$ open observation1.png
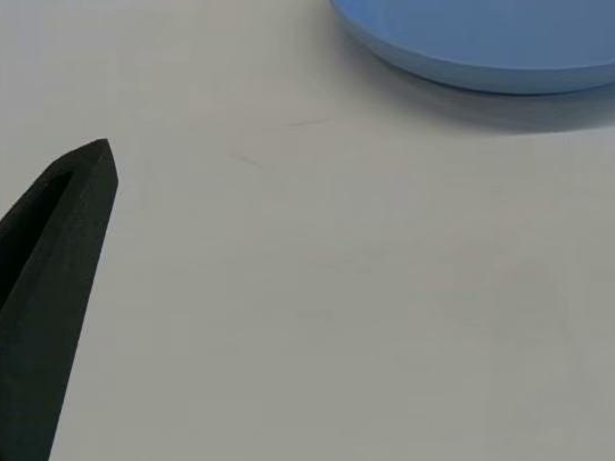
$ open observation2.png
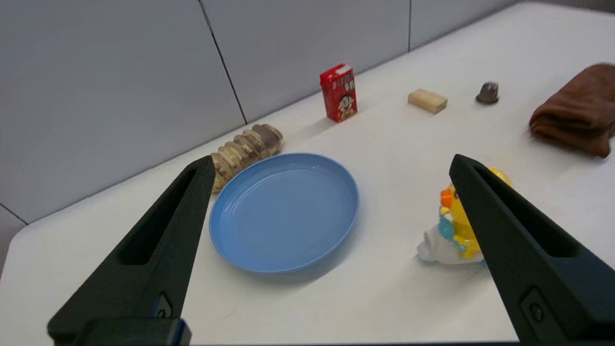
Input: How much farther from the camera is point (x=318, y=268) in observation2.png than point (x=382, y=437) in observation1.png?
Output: 15.0 centimeters
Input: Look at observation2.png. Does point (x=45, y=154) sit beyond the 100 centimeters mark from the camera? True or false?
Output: False
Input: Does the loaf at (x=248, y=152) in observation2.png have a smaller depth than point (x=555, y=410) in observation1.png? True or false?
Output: False
